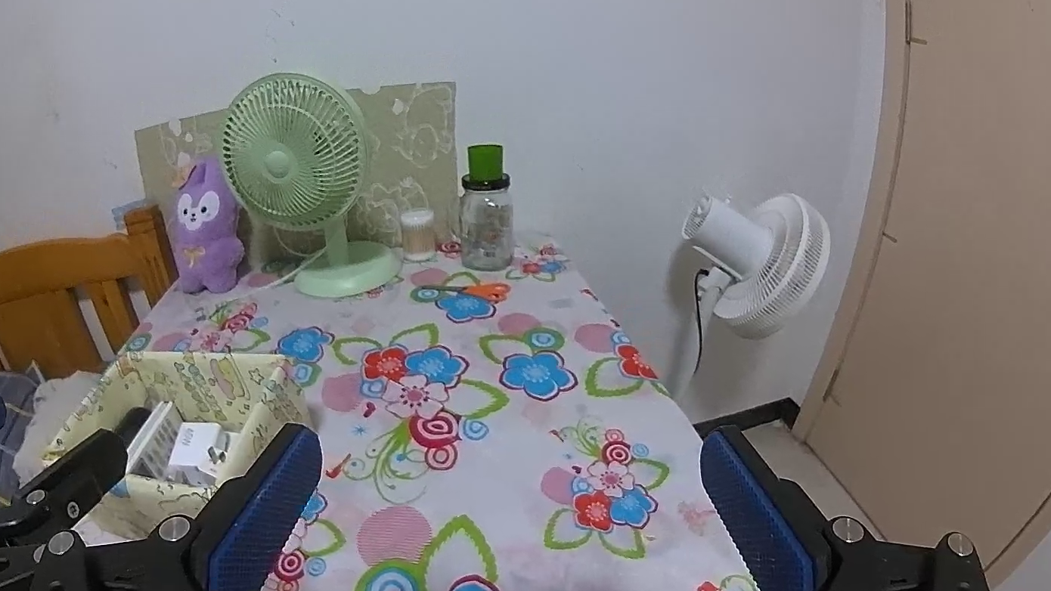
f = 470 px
The longest visible dimension of the green-lidded jar is 189mm.
The width across the green-lidded jar works out to 75mm.
Seen from the camera, the white fan at x=767, y=255 lies at a depth of 735mm.
The scene depth at the purple plush is 629mm.
Of the green-lidded jar and the green fan at x=292, y=146, the lower depth value goes to the green fan.
